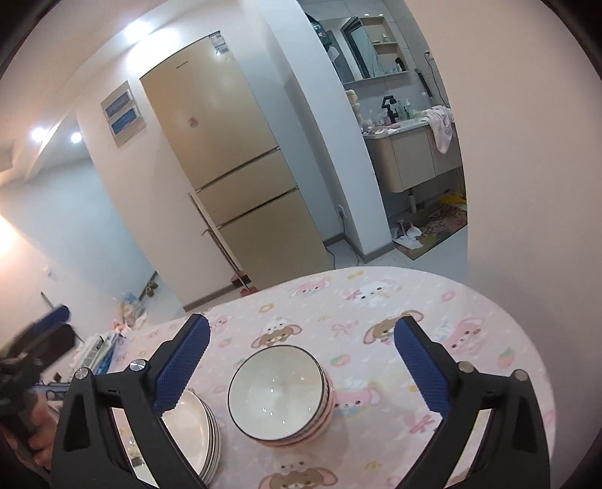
Check whether the distance from the camera to pixel <155, 140> exceeds 200cm. no
Based on this photo, what's the distance between pixel <434, 326> and pixel <155, 140> in centimetres? Roughly is fine. Digits only. 193
How far is pixel <315, 196> away from pixel <293, 256> in centimetres? Roughly is fine. Digits only. 65
I'd like to know which is nearer the camera: pixel <464, 369> or pixel <293, 256>. pixel <464, 369>
Any idea how far pixel <464, 369> is from pixel <274, 176> in centimetres? Roughly is fine. Digits only. 123
